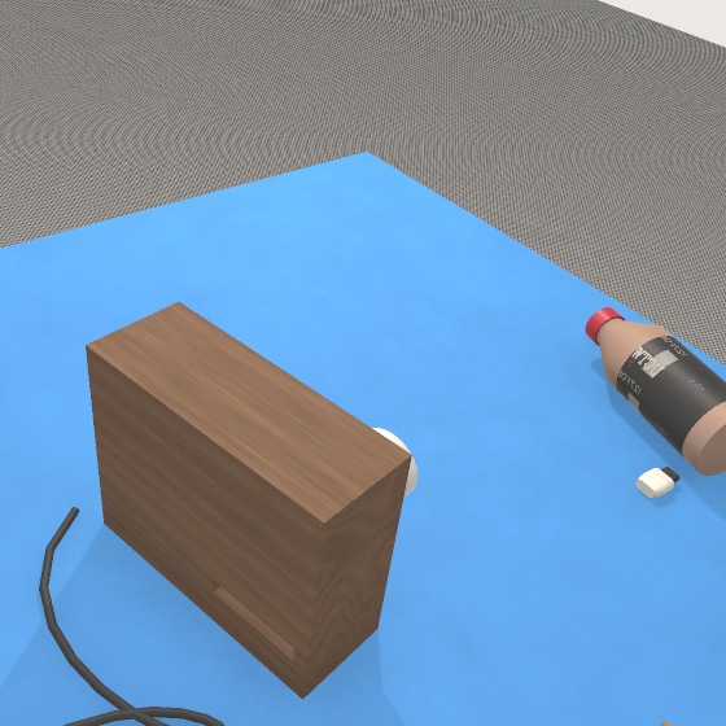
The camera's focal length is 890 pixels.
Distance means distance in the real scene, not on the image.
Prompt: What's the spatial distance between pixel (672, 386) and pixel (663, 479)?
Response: 67 mm.

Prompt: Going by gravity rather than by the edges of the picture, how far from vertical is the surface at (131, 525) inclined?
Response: 0 degrees.

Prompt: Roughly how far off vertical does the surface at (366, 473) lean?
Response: 90 degrees.

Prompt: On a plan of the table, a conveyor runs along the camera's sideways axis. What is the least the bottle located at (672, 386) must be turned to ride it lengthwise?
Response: 65 degrees.

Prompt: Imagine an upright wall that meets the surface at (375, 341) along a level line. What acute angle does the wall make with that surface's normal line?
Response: 0 degrees.

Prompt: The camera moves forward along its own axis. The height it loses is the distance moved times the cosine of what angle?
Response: 52 degrees.

